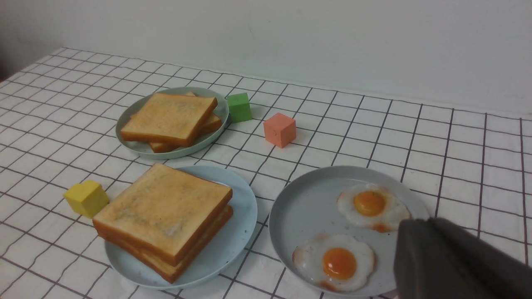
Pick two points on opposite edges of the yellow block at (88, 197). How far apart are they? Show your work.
Real size ≈ 5.0 cm
Opposite edges: (73, 209), (101, 187)
Apparent size = √((101 - 73)² + (209 - 187)²) = 36 px
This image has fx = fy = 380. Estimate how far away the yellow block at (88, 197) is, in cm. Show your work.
Distance from the camera = focal length · real size / apparent size = 380 · 5.0 / 36 = 52.8 cm
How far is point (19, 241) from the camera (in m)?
0.503
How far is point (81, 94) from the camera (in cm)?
79.3
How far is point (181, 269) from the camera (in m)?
0.430
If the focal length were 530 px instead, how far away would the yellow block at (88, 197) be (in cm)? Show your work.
Distance from the camera = focal length · real size / apparent size = 530 · 5.0 / 36 = 73.6 cm
